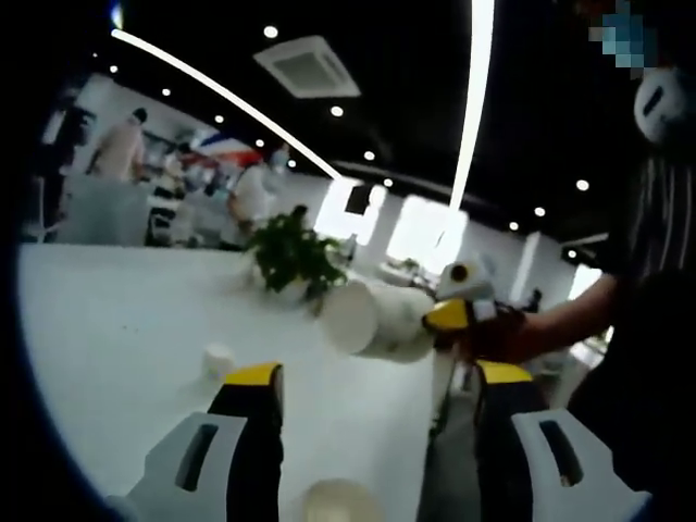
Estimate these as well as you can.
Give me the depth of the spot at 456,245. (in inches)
roughly 192.9 in
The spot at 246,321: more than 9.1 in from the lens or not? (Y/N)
Y
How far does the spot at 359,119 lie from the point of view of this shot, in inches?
roughly 121.3 in
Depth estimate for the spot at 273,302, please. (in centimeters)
roughly 76.1 cm
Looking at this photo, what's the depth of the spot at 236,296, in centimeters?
roughly 67.8 cm
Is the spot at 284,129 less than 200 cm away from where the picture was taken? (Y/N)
N
